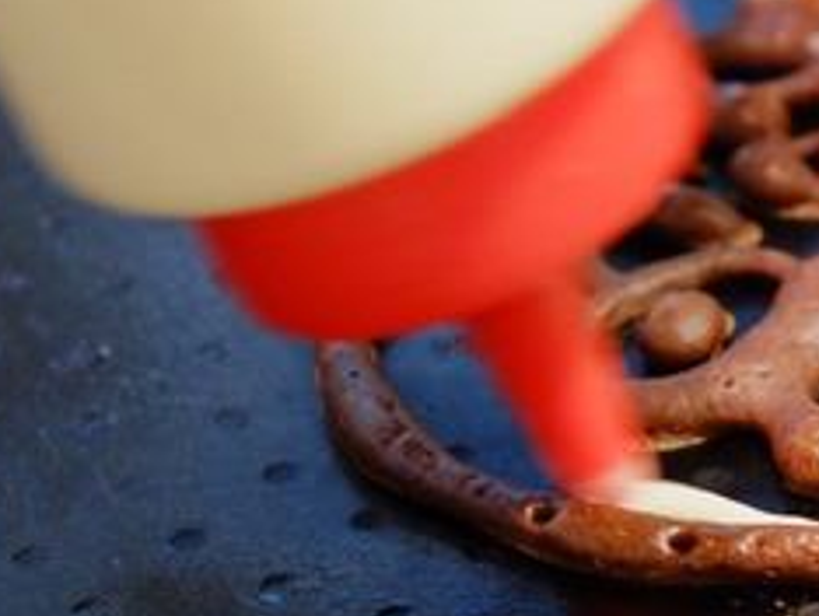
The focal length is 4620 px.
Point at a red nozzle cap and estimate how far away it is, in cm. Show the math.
Position in the image: (498, 239)
Opposite edges: (281, 330), (705, 124)
Size in pixels = sqrt((705 - 281)^2 + (330 - 124)^2) = 471 px
True size: about 4.3 cm
Depth = focal length * true size / size in pixels = 4620 * 4.3 / 471 = 42.2 cm
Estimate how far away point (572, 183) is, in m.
0.420
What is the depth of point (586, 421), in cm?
44.9
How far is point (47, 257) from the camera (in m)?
0.592
